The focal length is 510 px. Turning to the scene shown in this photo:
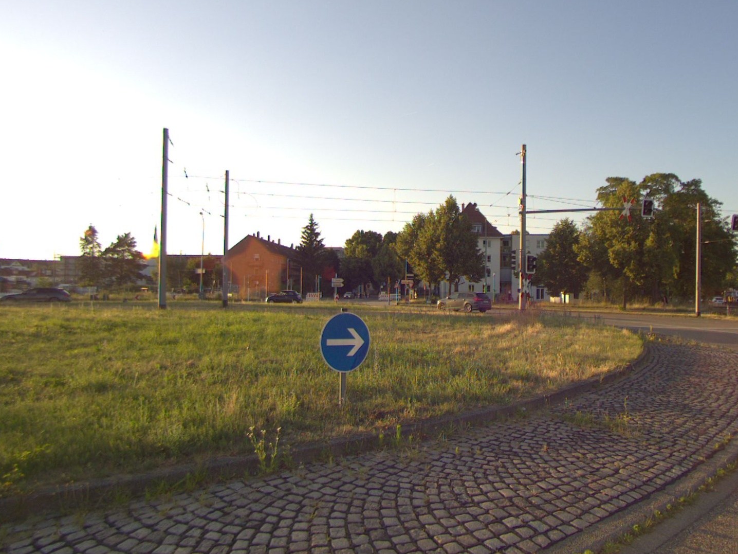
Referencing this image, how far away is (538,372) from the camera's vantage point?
726 cm

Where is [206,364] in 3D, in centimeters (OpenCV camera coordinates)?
(-225, 118, 721)

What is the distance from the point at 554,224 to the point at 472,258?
1285cm

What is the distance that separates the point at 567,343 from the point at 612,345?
1016mm

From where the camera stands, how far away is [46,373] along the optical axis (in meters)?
6.41

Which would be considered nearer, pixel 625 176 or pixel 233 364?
pixel 233 364

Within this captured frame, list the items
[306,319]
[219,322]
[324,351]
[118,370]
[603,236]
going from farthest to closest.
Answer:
[603,236] → [306,319] → [219,322] → [118,370] → [324,351]

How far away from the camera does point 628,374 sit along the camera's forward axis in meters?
7.74

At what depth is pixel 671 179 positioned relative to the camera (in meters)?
51.4

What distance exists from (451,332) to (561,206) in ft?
52.8

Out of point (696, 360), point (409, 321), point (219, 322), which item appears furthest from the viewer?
point (409, 321)

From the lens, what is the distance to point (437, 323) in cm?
1584

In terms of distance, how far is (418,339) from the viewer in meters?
10.8

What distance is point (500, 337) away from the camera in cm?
1220

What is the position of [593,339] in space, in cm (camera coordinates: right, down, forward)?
(537, 143, 1176)

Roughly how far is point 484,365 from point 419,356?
1.25m

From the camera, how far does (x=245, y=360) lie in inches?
289

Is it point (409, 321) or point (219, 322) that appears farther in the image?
point (409, 321)

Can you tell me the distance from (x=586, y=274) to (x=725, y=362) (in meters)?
57.3

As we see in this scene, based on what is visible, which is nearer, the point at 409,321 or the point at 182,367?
the point at 182,367

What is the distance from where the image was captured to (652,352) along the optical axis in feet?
35.2

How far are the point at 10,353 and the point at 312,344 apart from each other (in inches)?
230

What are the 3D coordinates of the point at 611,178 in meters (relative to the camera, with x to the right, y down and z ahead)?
(25.32, -9.85, 51.37)
